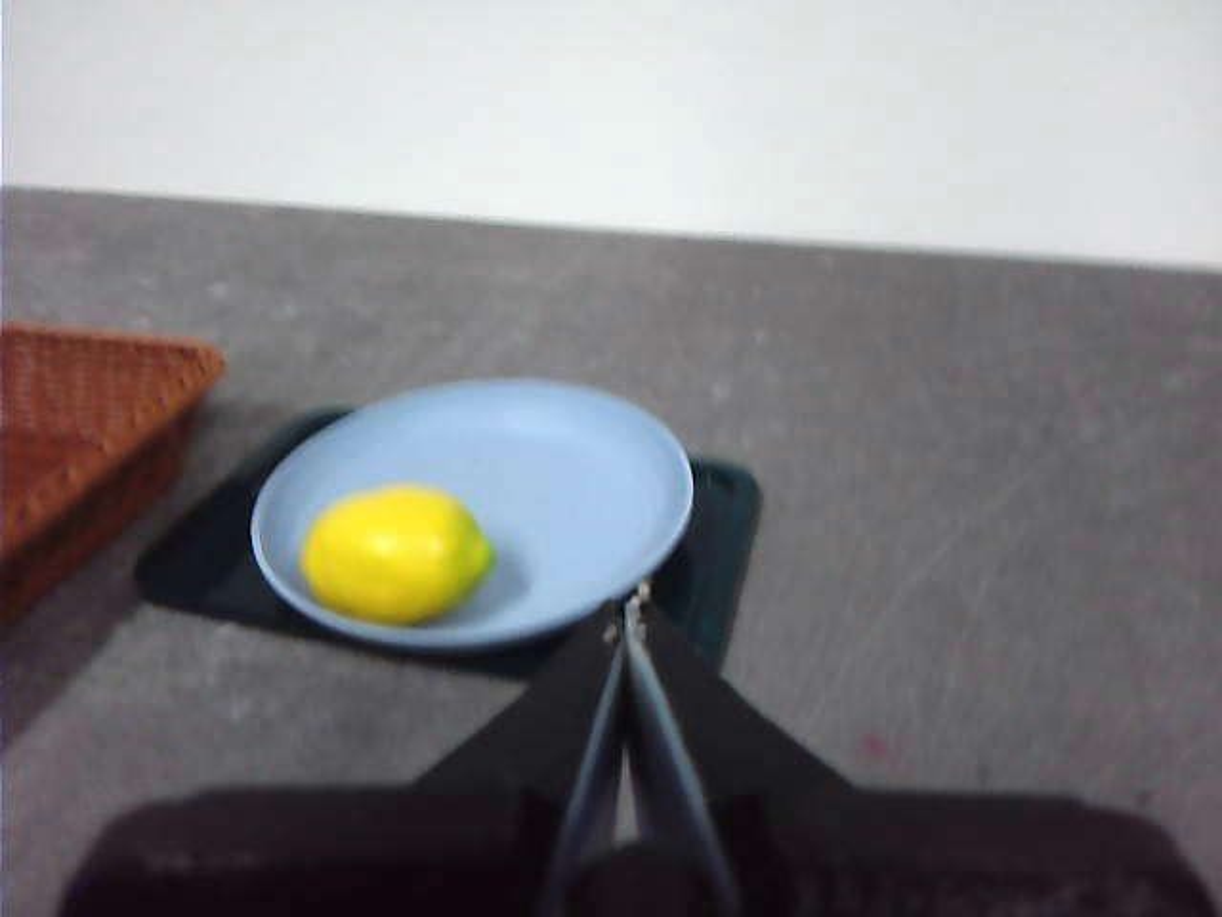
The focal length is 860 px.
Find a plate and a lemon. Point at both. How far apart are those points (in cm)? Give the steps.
Plate: pixel (575, 480), depth ~ 43.7 cm
Lemon: pixel (396, 556), depth ~ 33.1 cm
Difference in the image plane ~ 6.8 cm
Depth difference = 43.7 - 33.1 = 10.6 cm
Distance = sqrt(difference in the image plane**2 + depth difference**2) = sqrt(6.8**2 + 10.6**2) = 12.6 cm
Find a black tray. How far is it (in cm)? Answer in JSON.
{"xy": [726, 528], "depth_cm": 41.4}
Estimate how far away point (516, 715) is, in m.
0.092
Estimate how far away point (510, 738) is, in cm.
8.8
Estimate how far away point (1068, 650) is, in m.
0.356
